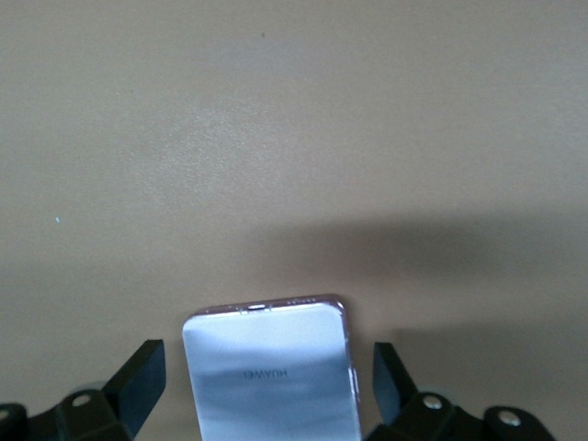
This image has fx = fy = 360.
Let me know whether the phone at (271, 367) is farther from the camera than 8 centimetres.
yes
What's the straight distance from the surface at (377, 305) over to the surface at (85, 343)?
Close to 15.2 centimetres.
How far off is the phone at (271, 367) from the surface at (412, 200)?
Estimated: 9.9 centimetres.
How distant is the surface at (391, 142) from the surface at (419, 130)?
Just about 1.3 centimetres.
What's the distance to the surface at (345, 55) from the camera position?
The camera is 16.2 centimetres from the surface at (345, 55).
